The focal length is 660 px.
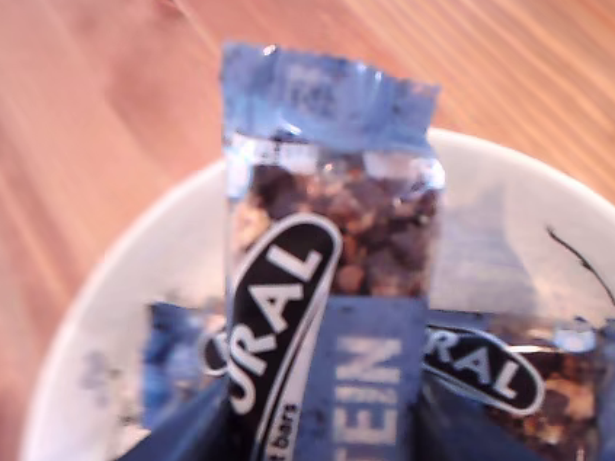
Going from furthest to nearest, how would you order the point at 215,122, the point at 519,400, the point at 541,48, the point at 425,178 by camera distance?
the point at 215,122
the point at 541,48
the point at 519,400
the point at 425,178

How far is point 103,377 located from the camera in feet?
0.642

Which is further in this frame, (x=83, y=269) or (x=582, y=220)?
(x=83, y=269)

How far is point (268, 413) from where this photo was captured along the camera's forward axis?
10.9 centimetres

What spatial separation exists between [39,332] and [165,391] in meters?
0.079

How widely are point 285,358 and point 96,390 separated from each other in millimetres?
109

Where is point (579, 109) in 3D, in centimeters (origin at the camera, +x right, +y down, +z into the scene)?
(7.3, -3.2, 17.9)

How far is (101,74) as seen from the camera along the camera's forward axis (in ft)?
0.805

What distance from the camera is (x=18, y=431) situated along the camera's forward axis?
23.0 centimetres

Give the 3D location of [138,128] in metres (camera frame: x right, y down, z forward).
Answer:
(-0.060, -0.036, 0.234)

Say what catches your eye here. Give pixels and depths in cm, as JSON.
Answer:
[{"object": "table", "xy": [2, 109], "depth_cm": 26.1}, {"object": "snackbars", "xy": [335, 373], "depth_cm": 10.8}]

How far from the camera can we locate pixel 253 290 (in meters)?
0.108

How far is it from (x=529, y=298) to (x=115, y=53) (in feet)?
0.563

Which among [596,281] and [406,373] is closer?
[406,373]

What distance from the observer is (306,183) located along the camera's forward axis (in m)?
0.105

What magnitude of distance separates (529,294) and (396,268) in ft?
0.221

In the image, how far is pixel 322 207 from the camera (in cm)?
10.5

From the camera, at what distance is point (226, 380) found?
0.403ft
